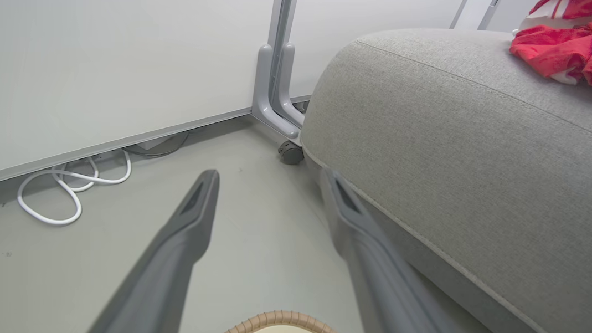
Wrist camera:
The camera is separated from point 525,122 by 11.5 inches.
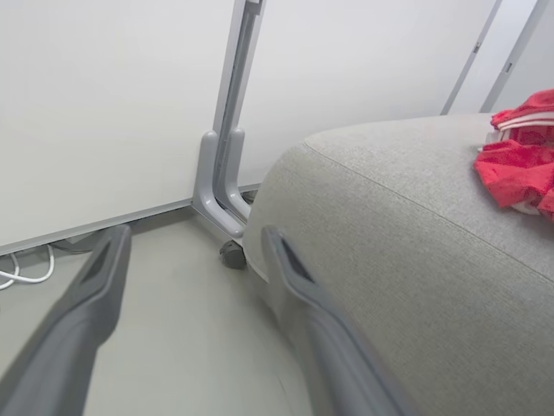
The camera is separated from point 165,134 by 25.1 inches.
